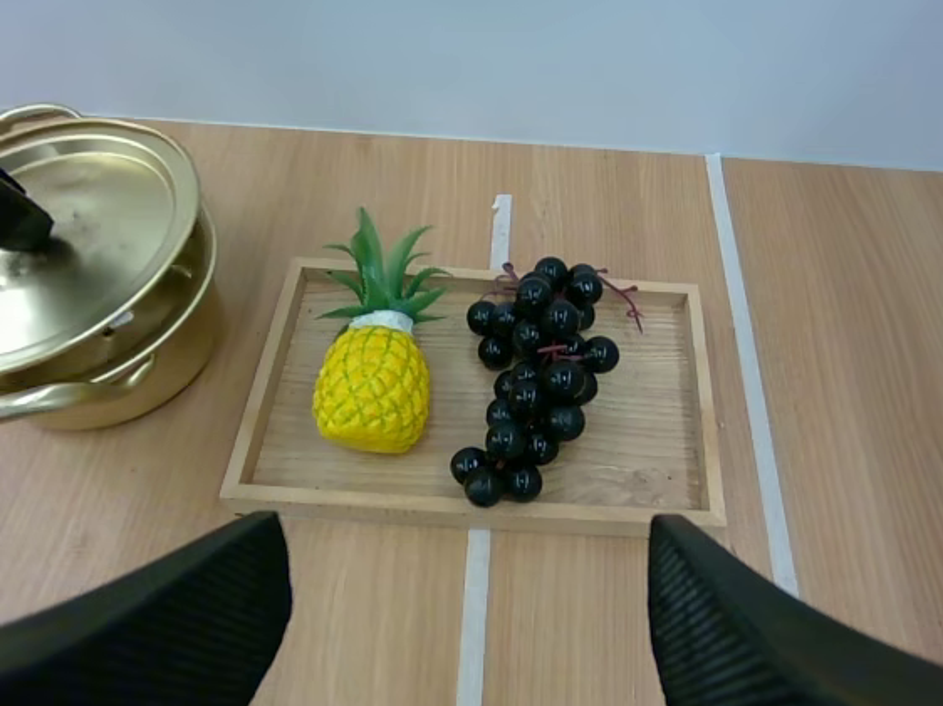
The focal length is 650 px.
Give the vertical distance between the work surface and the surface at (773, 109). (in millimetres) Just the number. 45
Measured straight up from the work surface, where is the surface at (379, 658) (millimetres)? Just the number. 0
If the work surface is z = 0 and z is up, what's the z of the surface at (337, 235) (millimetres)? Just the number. 0
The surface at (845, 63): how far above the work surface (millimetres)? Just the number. 86
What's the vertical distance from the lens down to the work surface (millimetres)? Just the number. 349
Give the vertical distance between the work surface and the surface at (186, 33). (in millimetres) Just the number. 74
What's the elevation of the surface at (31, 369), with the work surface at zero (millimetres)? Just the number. 82
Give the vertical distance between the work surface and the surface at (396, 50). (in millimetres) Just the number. 72
